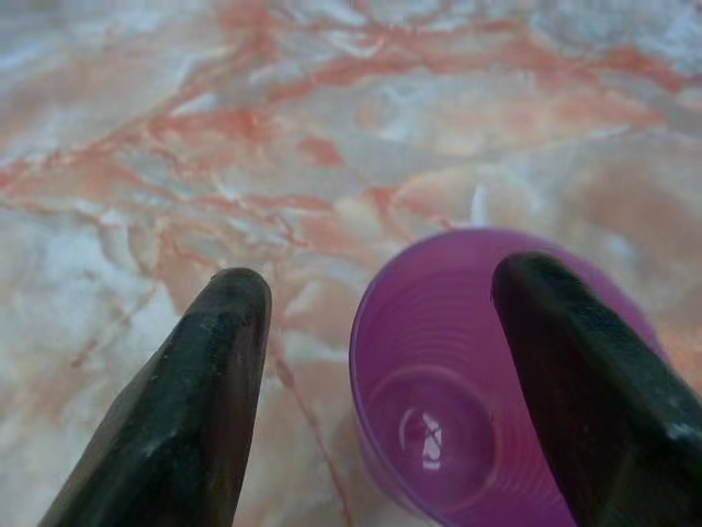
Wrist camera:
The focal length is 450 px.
which farther point (544,452) vs point (86,404):
point (86,404)
more remote of point (327,193) and point (296,301):
point (327,193)
farther object (point (180,288) | point (547,356)):
point (180,288)
point (83,22) distance from lens:
308 mm
distance point (296,301) to point (83,22):
267 mm
